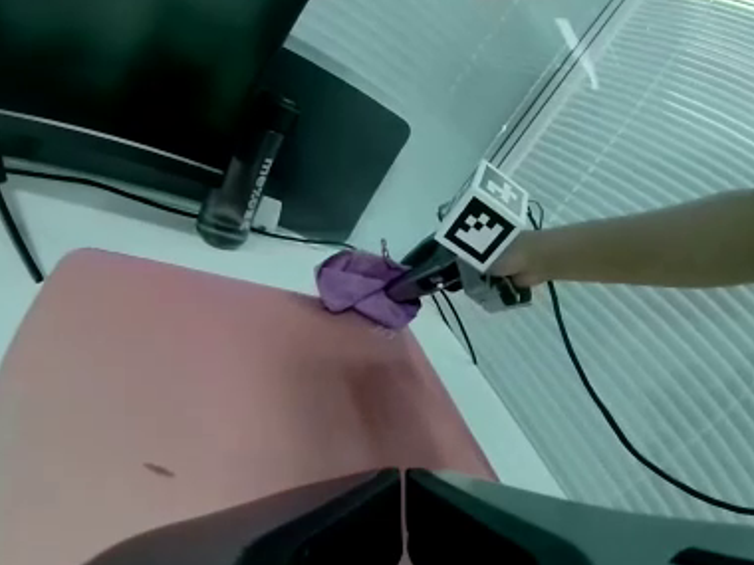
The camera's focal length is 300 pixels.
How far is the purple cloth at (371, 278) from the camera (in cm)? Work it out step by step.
Actual span ≈ 8.3 cm
Opposite edges: (361, 314), (378, 255)
Span in pixels = √((378 − 361)² + (314 − 255)²) = 61 px
Depth = focal length × actual span / span in pixels = 300 × 8.3 / 61 = 40.8 cm
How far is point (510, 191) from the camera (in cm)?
28.9
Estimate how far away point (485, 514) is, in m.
0.07
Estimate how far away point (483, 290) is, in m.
0.33
